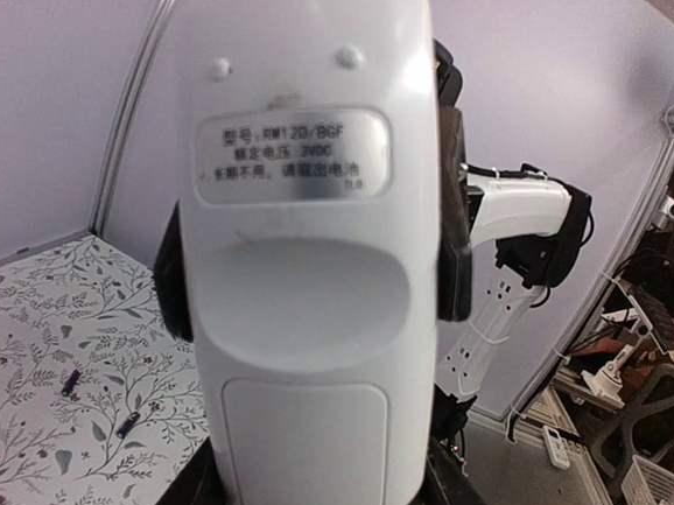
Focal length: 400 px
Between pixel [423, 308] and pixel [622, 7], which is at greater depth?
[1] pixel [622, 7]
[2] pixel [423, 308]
[1]
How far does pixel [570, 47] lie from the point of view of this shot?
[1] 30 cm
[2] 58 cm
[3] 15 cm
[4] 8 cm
[2]
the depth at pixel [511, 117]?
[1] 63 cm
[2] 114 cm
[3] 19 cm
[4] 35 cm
[1]
